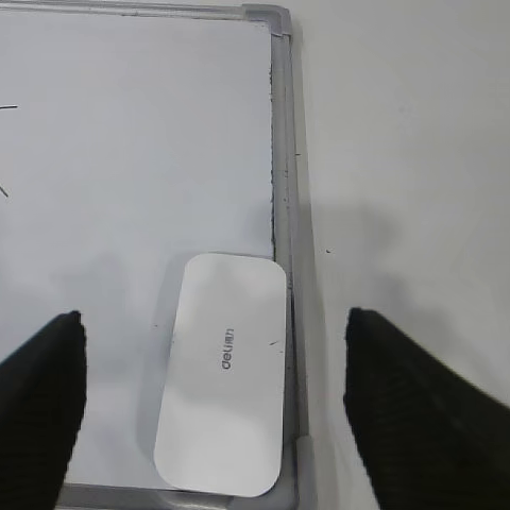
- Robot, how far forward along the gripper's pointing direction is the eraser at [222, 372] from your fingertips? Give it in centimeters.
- 12.7 centimeters
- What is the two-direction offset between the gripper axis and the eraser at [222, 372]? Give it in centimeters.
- 0.7 centimeters to the right and 11.1 centimeters down
